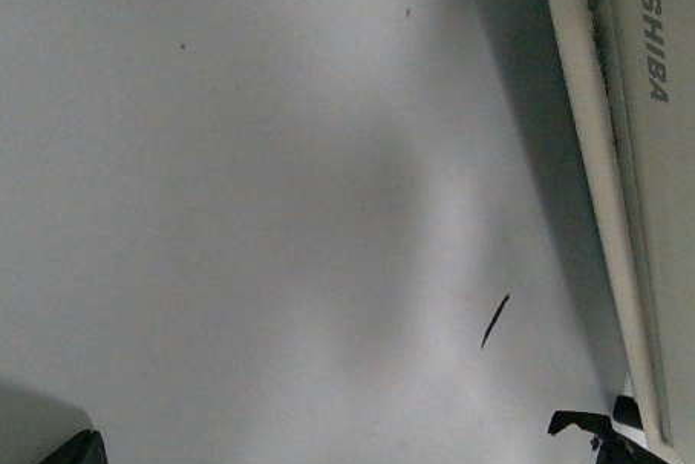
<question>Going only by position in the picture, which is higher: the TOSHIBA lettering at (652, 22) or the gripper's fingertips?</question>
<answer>the TOSHIBA lettering at (652, 22)</answer>
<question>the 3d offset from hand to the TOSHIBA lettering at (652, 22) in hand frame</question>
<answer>right: 68 mm; up: 58 mm; forward: 60 mm</answer>
